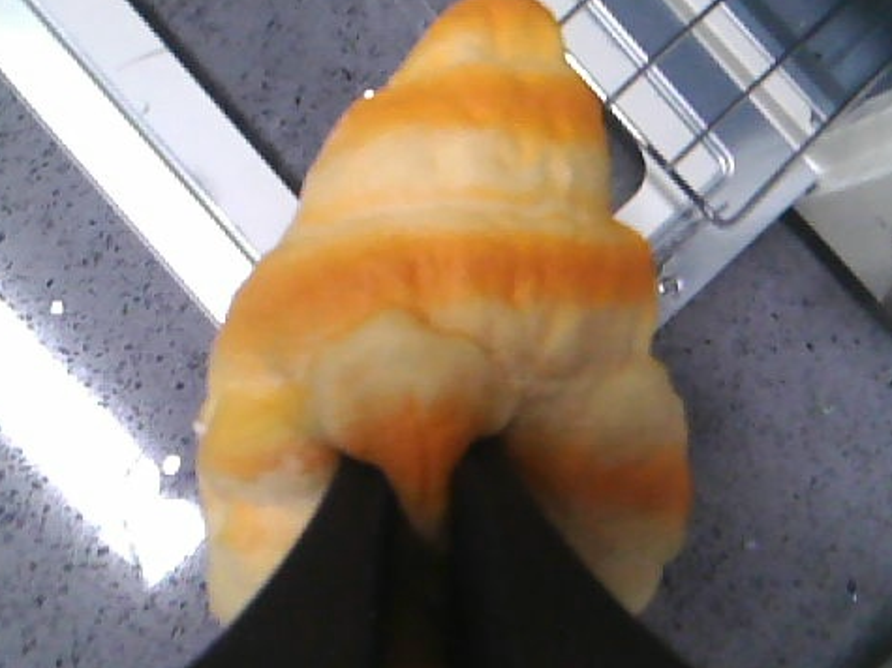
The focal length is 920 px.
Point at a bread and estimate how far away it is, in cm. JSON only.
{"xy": [451, 297], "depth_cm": 11.0}
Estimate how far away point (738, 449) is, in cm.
30.5
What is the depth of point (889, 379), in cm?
31.6
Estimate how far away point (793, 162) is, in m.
0.273
